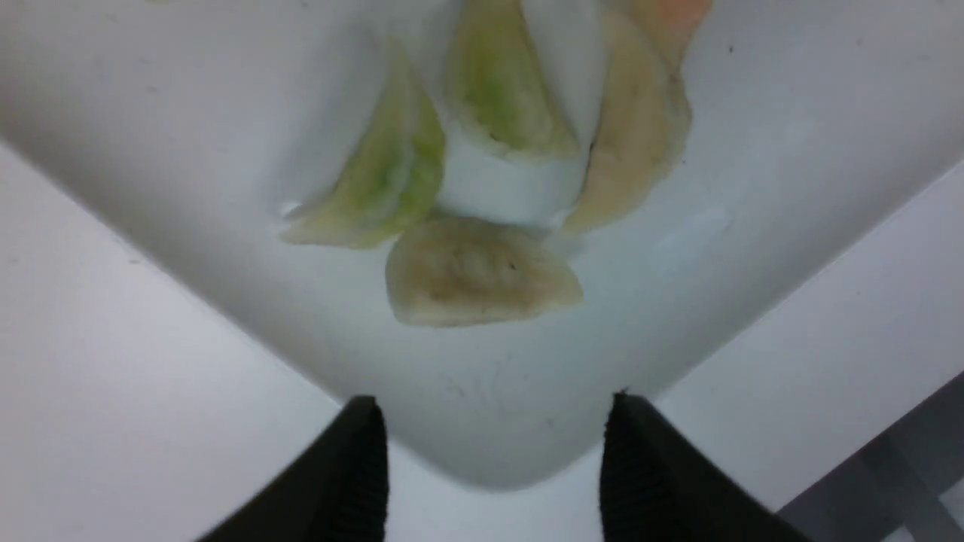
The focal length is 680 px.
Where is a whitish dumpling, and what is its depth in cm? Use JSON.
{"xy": [482, 275], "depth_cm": 18.5}
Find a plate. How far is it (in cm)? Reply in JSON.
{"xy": [187, 150], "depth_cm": 16.9}
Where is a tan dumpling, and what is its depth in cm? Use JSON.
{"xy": [639, 150], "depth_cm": 18.1}
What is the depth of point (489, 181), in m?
0.188
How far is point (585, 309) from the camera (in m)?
0.214
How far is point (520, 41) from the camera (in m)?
0.163
